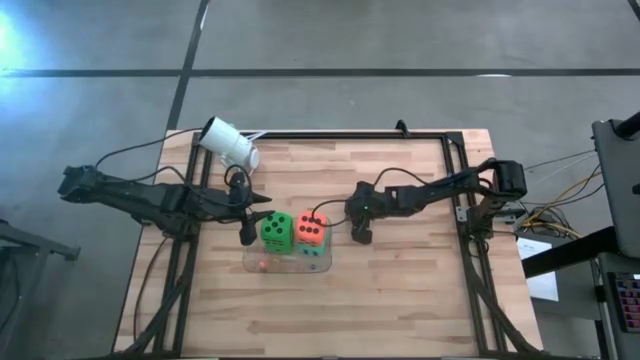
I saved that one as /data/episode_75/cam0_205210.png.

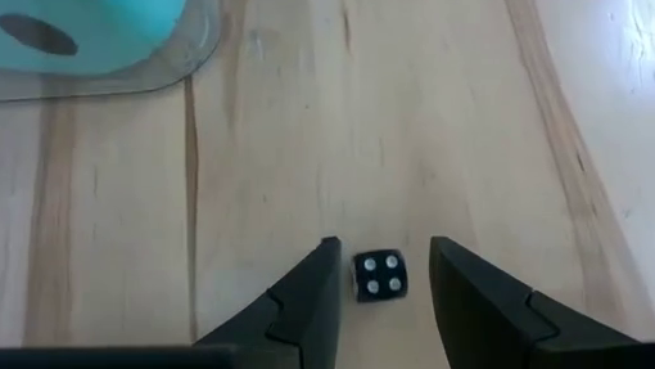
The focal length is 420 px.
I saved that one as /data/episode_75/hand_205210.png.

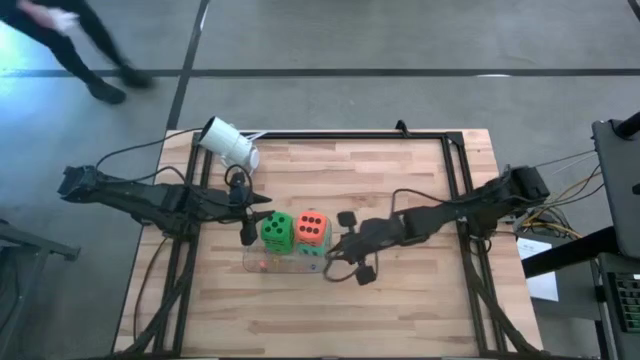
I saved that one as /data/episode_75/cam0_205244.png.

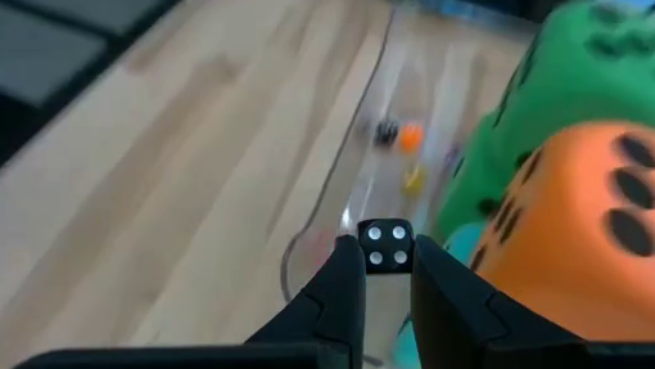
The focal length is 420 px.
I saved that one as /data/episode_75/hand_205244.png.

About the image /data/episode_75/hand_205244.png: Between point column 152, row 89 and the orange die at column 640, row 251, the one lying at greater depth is point column 152, row 89.
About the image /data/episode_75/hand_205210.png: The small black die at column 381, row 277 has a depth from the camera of 11.1 cm.
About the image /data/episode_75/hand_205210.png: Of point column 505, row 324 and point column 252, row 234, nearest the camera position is point column 505, row 324.
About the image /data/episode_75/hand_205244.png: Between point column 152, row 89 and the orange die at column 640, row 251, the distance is 35.3 cm.
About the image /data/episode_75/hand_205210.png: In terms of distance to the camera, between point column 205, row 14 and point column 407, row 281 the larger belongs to point column 205, row 14.
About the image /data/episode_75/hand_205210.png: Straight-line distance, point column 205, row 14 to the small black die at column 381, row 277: 10.8 cm.
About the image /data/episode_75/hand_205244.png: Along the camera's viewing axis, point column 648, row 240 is 11.5 cm out.
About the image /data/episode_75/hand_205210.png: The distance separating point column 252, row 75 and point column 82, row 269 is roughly 7.8 cm.
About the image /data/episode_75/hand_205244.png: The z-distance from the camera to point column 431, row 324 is 8.0 cm.
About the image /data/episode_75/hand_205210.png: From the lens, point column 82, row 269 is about 12.2 cm away.
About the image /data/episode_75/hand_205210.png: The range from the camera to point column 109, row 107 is 13.7 cm.
